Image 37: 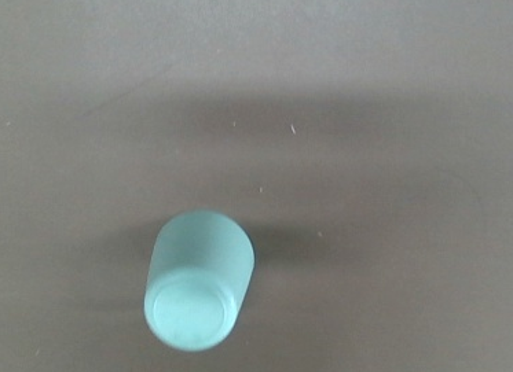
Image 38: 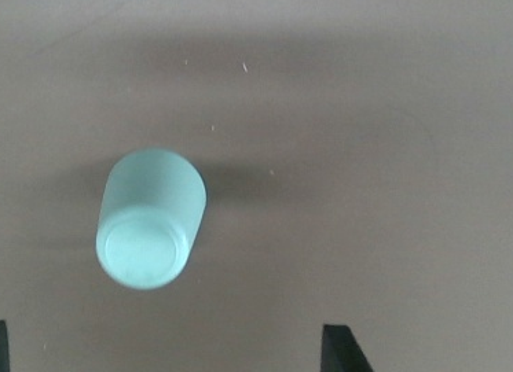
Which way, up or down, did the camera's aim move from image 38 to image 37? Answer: Up.
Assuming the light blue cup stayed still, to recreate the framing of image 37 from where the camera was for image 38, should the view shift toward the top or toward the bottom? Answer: Toward the top.
